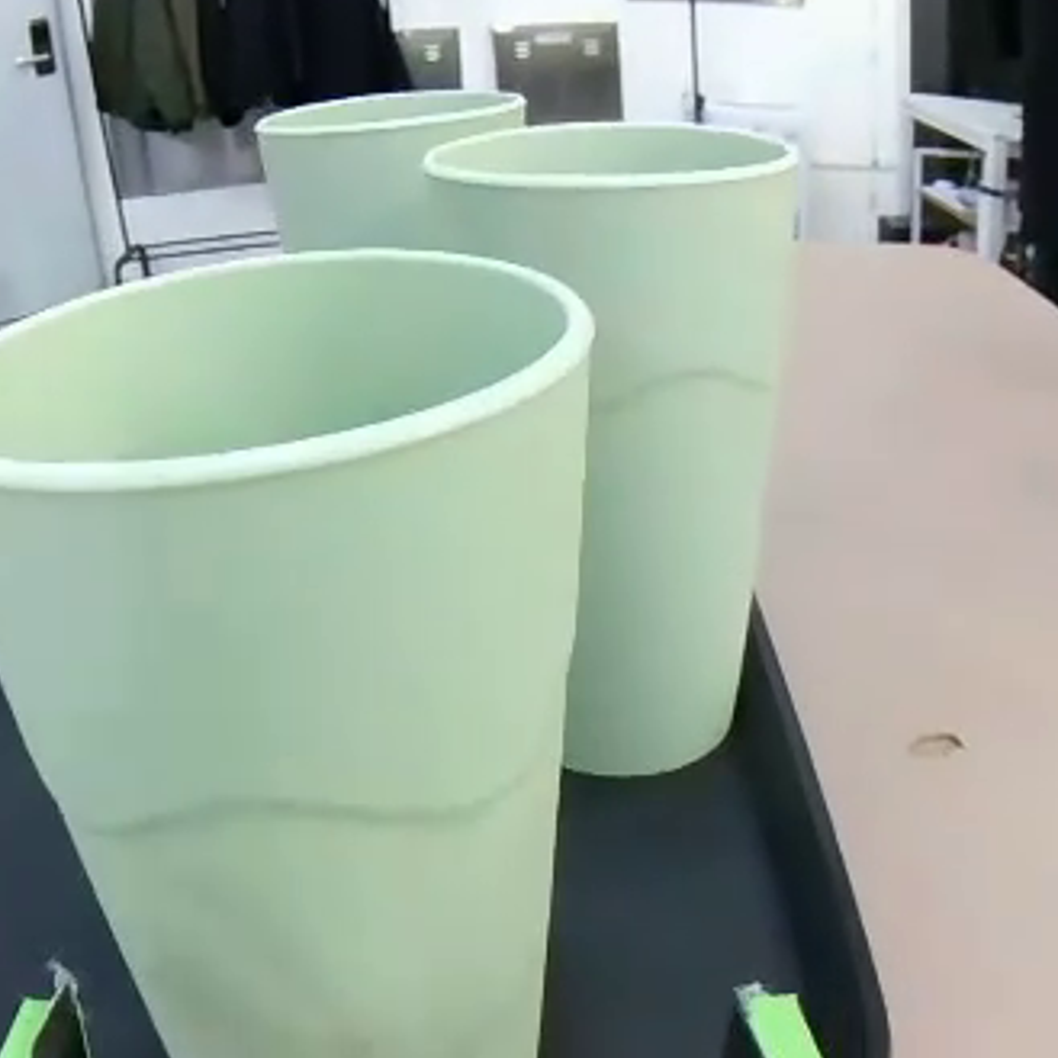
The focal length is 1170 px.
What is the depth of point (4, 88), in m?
3.558
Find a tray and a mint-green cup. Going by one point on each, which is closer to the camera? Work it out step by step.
Tray: pixel (705, 885), depth ≈ 27.2 cm
Mint-green cup: pixel (262, 538), depth ≈ 10.9 cm
Comparison: 10.9 < 27.2
Closer: mint-green cup
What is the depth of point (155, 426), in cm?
18.0
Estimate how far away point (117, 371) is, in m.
0.173
